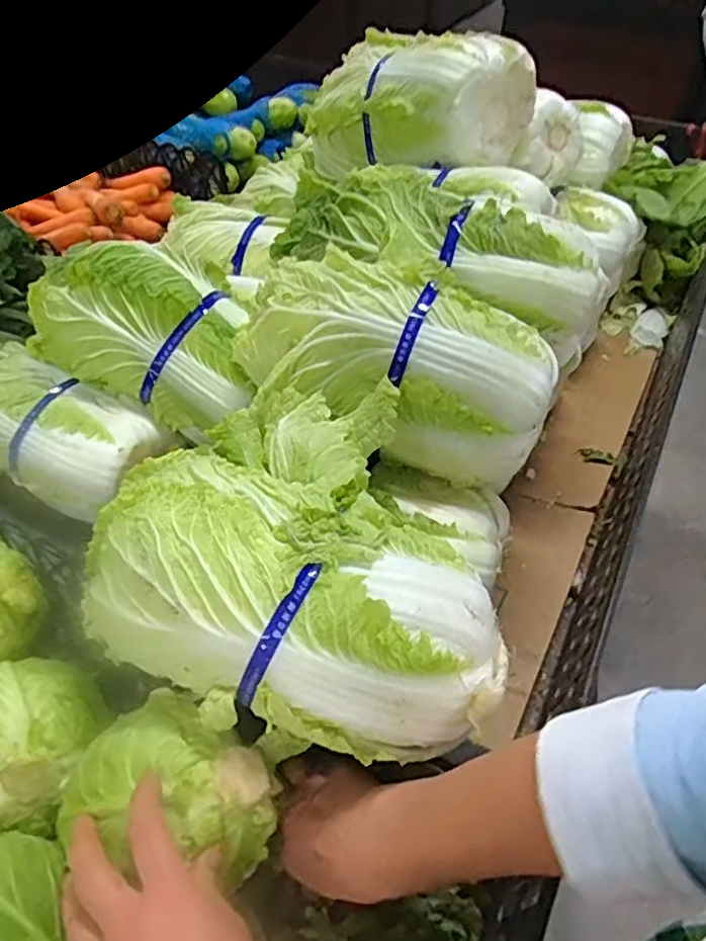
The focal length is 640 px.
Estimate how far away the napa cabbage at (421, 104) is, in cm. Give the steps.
Endpoints: (308, 113), (536, 93)
Actual size ≈ 31.0 cm
Size in the image = √((536 − 308)² + (113 − 93)²) = 229 px
Depth = focal length × actual size / size in the image = 640 × 31.0 / 229 = 86.6 cm
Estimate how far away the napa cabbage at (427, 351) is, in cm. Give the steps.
Endpoints: (257, 293), (542, 430)
Actual size ≈ 28.1 cm
Size in the image = √((542 − 257)² + (430 − 293)²) = 316 px
Depth = focal length × actual size / size in the image = 640 × 28.1 / 316 = 56.9 cm
